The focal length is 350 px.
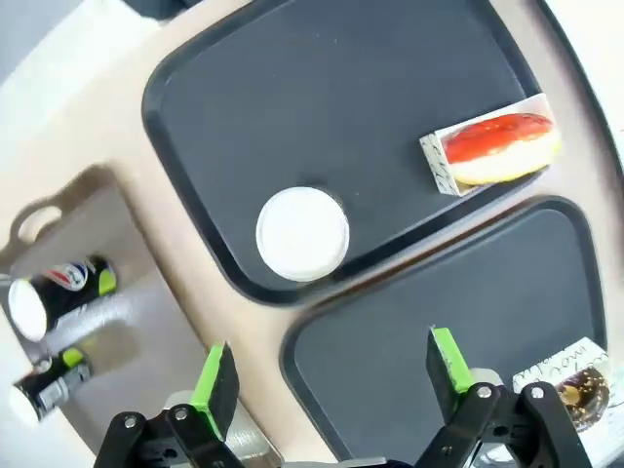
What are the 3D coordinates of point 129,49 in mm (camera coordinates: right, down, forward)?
(-187, -195, 291)

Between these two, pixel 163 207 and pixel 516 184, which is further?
pixel 163 207

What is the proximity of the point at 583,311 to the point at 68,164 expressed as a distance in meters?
0.593

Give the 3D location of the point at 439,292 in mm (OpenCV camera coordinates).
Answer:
(119, 50, 313)

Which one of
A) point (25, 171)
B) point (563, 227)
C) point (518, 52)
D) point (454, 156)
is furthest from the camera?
point (25, 171)

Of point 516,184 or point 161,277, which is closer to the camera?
point 516,184

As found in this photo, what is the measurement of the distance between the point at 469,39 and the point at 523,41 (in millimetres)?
60

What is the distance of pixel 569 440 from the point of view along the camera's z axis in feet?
0.210

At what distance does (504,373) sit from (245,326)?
0.921 ft

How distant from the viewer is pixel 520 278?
304 millimetres

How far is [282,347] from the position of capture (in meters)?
0.332

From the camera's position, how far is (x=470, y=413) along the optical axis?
0.274 ft

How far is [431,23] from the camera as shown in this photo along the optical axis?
26.5 centimetres

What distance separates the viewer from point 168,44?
288 millimetres

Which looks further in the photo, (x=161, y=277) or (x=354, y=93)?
(x=161, y=277)

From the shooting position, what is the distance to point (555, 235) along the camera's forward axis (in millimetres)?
293

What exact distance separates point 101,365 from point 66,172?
0.232 meters

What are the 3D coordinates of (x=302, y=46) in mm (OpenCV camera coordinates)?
(-8, -170, 280)

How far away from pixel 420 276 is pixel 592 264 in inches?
7.95

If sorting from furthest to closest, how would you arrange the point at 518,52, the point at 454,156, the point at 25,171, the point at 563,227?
1. the point at 25,171
2. the point at 563,227
3. the point at 518,52
4. the point at 454,156

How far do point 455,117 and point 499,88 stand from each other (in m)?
0.056

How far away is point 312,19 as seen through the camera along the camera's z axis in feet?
0.898

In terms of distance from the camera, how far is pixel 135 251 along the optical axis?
326 millimetres
